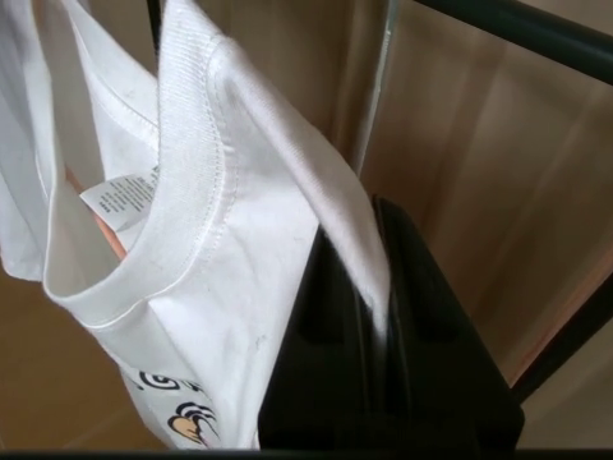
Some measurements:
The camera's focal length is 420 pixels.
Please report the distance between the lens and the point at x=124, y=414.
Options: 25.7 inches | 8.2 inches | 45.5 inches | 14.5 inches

45.5 inches

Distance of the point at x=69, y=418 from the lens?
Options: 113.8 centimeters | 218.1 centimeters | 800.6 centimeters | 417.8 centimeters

113.8 centimeters

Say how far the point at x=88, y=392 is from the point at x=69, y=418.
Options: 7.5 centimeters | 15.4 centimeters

7.5 centimeters

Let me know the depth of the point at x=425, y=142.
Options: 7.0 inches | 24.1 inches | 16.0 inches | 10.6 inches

24.1 inches

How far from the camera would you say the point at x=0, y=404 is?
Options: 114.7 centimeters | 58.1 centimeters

114.7 centimeters

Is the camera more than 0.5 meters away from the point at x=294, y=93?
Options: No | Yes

Yes

